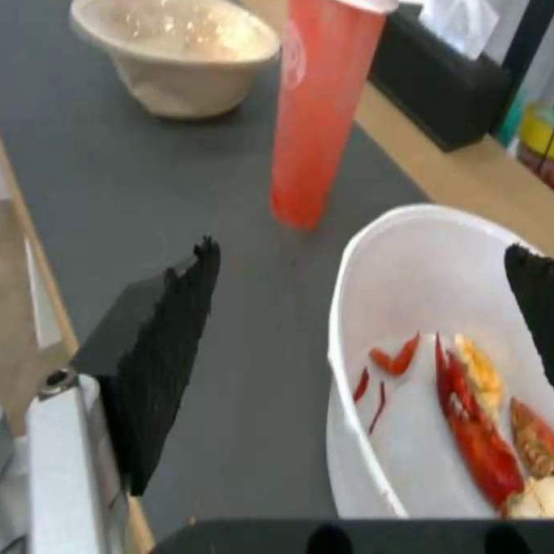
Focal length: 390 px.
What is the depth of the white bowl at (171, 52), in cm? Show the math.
True span ~ 16.5 cm
Edges: (105, 49), (273, 59)
Span in pixels = sqrt((273 - 105)**2 + (59 - 49)**2) = 168 px
Depth = focal length * true span / span in pixels = 390 * 16.5 / 168 = 38.3 cm
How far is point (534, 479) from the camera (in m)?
0.29
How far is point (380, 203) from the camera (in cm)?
46.0
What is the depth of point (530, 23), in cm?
74.1
